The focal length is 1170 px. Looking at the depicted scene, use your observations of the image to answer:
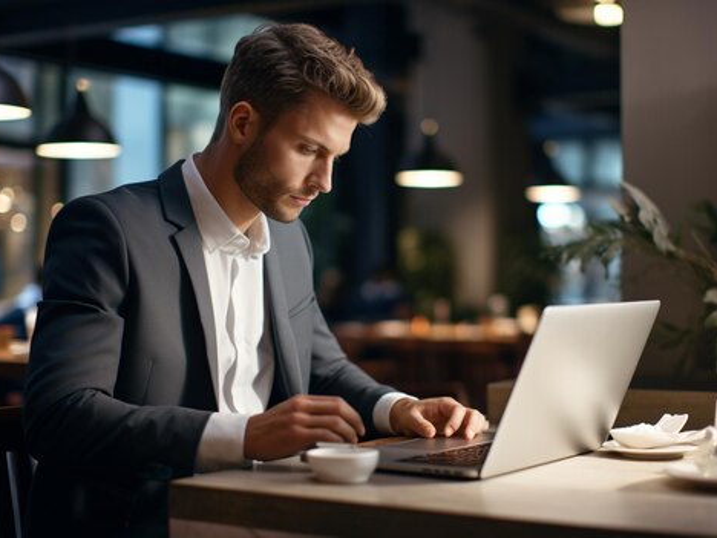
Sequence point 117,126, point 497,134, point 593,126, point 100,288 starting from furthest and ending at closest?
point 593,126 > point 497,134 > point 117,126 > point 100,288

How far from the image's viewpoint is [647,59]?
3936mm

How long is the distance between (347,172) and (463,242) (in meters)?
2.13

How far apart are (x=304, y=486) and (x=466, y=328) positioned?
926 centimetres

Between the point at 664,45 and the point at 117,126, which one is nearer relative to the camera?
the point at 664,45

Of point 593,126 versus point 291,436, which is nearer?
point 291,436

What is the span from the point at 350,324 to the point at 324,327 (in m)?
9.11

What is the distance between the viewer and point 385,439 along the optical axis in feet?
8.22

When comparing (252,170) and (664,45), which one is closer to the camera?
(252,170)

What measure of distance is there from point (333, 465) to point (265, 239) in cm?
89

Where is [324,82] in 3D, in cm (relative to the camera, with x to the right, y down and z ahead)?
(-7, -39, 241)

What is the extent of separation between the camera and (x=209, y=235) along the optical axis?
253 centimetres

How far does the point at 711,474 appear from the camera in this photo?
6.31 feet

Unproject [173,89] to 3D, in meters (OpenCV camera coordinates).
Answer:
(-1.94, -1.88, 12.30)

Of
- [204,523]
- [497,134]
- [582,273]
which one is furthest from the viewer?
[497,134]

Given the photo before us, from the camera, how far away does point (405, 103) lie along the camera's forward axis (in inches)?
578

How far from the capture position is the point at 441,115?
14.0 m

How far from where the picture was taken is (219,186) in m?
2.56

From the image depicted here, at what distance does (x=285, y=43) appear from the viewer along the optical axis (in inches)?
97.3

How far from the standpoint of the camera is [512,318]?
13085 mm

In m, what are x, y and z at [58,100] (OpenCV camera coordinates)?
(-2.77, -1.56, 10.84)

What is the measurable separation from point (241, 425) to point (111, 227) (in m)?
0.53

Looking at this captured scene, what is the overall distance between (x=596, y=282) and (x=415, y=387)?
15308mm
